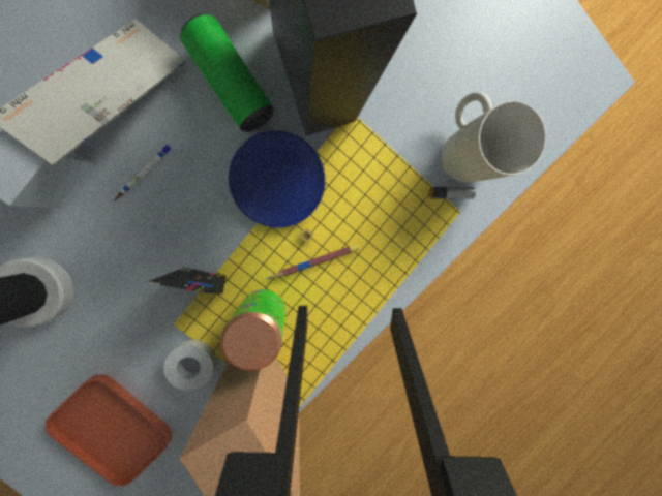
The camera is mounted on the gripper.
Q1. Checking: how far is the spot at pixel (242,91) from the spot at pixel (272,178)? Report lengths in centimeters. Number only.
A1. 11.3

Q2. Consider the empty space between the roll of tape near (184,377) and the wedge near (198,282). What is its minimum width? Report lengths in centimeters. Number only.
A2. 7.3

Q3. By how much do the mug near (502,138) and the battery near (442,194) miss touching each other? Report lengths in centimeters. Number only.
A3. 0.8

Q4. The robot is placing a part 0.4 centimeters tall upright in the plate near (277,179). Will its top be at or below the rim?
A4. yes

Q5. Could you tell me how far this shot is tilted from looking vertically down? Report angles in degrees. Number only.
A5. 8

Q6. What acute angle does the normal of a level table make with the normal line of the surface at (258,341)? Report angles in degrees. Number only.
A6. 0

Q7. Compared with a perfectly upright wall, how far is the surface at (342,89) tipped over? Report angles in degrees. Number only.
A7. 0

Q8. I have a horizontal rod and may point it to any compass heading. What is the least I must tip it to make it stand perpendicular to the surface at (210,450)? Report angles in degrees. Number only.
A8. 89

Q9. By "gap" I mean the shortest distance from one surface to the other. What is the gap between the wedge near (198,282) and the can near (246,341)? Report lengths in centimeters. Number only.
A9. 3.0

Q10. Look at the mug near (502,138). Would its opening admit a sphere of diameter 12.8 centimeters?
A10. no

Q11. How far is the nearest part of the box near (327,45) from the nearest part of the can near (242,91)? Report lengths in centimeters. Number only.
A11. 3.1

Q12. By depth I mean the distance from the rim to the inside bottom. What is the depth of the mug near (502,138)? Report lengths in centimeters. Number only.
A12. 10.4

